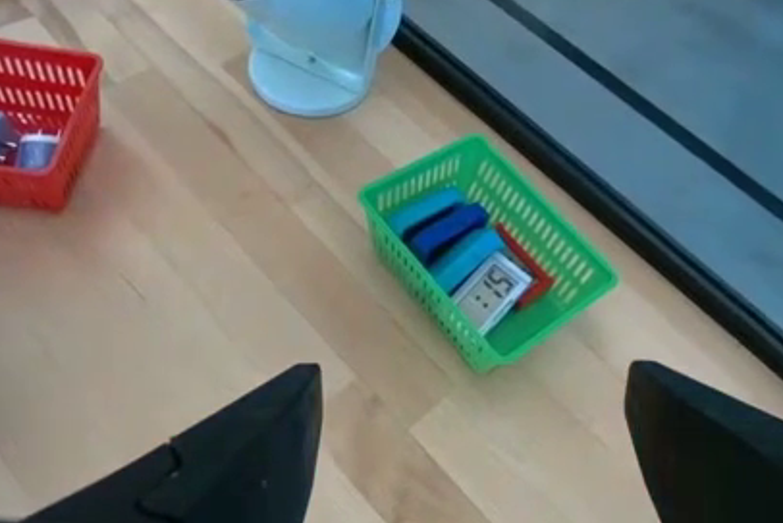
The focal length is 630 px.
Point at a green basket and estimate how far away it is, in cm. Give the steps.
Position in the image: (467, 165)
Opposite edges: (416, 298), (538, 195)
Size in the image = √((538 - 416)² + (298 - 195)²) = 160 px
Physical size ≈ 11.5 cm
Depth = focal length × physical size / size in the image = 630 × 11.5 / 160 = 45.3 cm
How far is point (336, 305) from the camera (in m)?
0.436
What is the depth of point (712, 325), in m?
0.483
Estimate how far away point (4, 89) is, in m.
0.457
